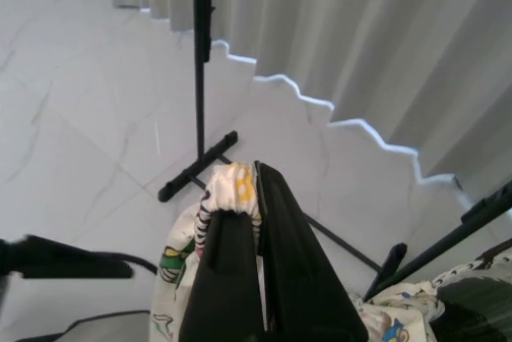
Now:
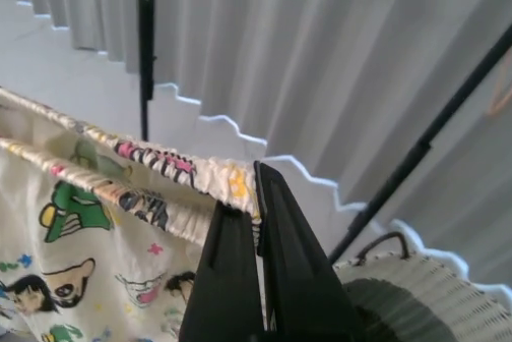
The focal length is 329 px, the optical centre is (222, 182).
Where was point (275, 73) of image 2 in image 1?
[349, 21]
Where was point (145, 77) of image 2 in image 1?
[202, 35]
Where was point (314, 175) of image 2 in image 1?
[389, 142]
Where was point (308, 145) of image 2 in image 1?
[385, 107]
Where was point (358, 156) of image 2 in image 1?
[451, 119]
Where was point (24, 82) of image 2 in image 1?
[68, 49]
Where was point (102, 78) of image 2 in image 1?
[146, 40]
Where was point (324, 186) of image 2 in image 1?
[402, 155]
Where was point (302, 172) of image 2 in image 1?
[374, 138]
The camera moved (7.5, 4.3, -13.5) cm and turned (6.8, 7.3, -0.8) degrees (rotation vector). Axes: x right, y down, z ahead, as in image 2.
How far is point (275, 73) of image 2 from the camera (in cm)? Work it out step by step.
Match in image 1: (349, 21)
Lens distortion: small
Without the rotation = (349, 21) rotated by (-6.8, -7.3, 0.8) degrees = (300, 73)
Parallax in x = 300 − 275 = 25 px
Pixels from centre = 300 − 222 = 78 px
Depth = (focal length × move right − pixels from centre × move ahead) ÷ parallax = (329 × 7.5 − 78 × (-13.5)) ÷ 25 = (2467.5 − (-1053)) ÷ 25 = 3520.5 ÷ 25 = 140.8 cm
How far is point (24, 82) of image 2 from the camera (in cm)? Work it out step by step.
Match in image 1: (68, 49)
Lens distortion: small
Without the rotation = (68, 49) rotated by (-6.8, -7.3, 0.8) degrees = (23, 83)
Parallax in x = 23 − 24 = -1 px, too small to triangulate
Depth ≈ 169.0 cm
